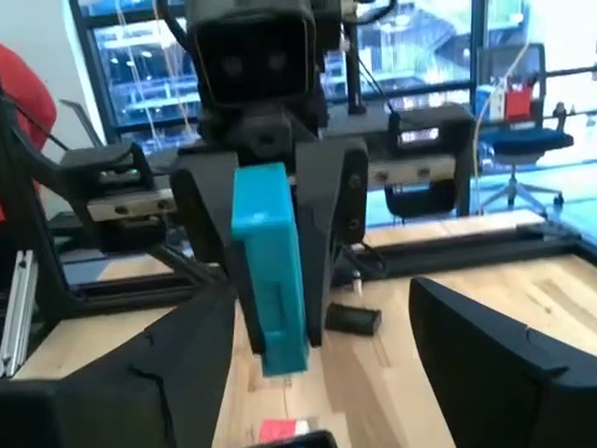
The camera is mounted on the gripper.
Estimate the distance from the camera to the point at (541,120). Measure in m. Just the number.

2.14

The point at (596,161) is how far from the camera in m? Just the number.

3.40

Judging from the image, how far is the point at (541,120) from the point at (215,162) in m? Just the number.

2.44

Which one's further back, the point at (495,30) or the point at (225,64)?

point at (495,30)

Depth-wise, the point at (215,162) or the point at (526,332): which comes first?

point at (526,332)

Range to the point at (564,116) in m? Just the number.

2.12

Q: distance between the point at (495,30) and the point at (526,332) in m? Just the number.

3.80

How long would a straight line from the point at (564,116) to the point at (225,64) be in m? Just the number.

2.46

